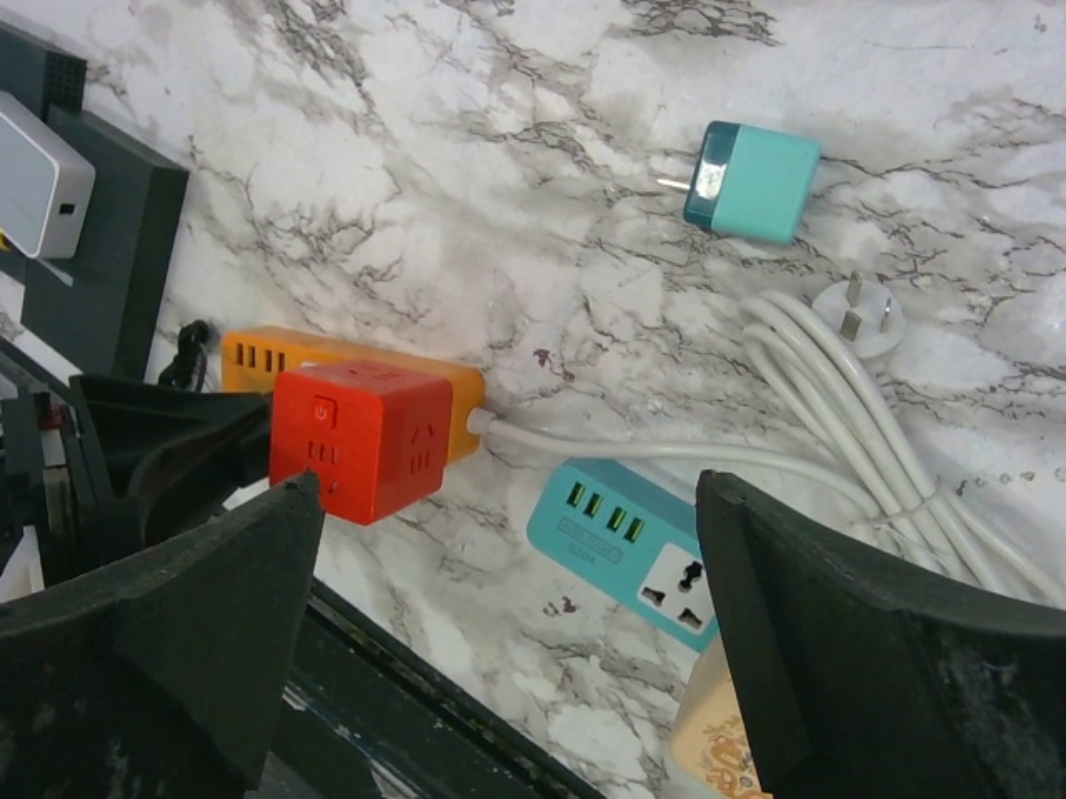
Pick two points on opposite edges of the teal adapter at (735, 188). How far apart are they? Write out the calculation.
Real size ≈ 4.1 cm
Edge pixels: (727, 233), (748, 126)
Apparent size = √((748 - 727)² + (233 - 126)²) = 109 px
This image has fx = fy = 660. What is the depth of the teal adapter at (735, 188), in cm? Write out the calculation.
Distance = focal length · real size / apparent size = 660 · 4.1 / 109 = 24.8 cm
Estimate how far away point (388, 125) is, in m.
0.346
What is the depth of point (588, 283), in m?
0.318
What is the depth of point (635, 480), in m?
0.318
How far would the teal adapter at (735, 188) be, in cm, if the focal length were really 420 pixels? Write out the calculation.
Distance = focal length · real size / apparent size = 420 · 4.1 / 109 = 15.8 cm
